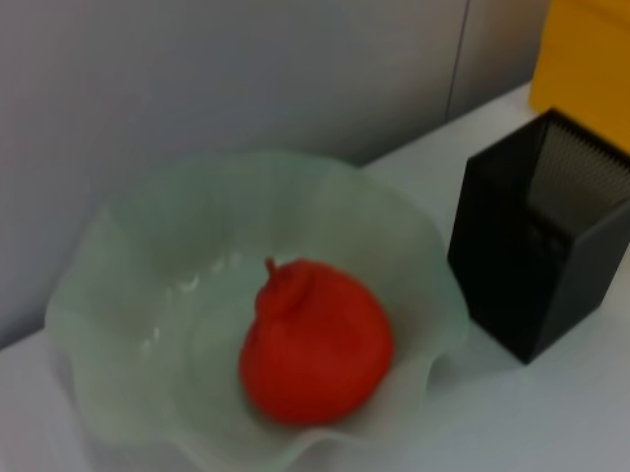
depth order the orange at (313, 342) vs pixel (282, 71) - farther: Pixel (282, 71).
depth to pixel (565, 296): 41.7 cm.
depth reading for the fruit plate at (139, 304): 45.8 cm.
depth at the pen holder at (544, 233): 38.6 cm.
